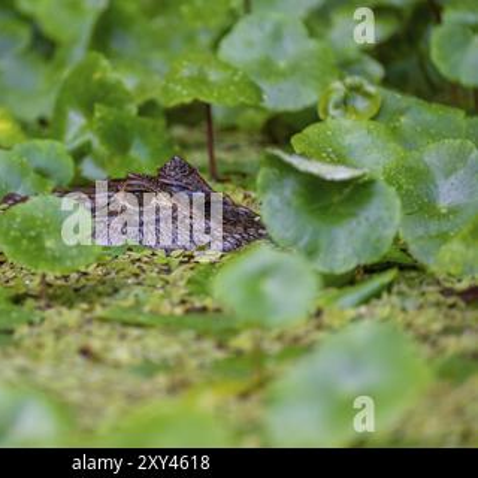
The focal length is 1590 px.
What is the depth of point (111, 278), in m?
0.747
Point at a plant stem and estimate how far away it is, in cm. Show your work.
Location: (211, 142)
Opposite edges: (206, 103), (215, 179)
Apparent span = √((215 - 206)² + (179 - 103)²) = 77 px
Real span ≈ 4.3 cm
Distance = focal length × real span / apparent span = 1590 × 4.3 / 77 = 88.8 cm
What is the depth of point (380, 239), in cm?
69.2
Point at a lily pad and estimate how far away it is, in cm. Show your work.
Location: (345, 383)
Opposite edges: (266, 429), (416, 350)
Apparent span = √((416 - 266)² + (429 - 350)²) = 170 px
Real span ≈ 6.2 cm
Distance = focal length × real span / apparent span = 1590 × 6.2 / 170 = 58.0 cm
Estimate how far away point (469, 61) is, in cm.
88.8
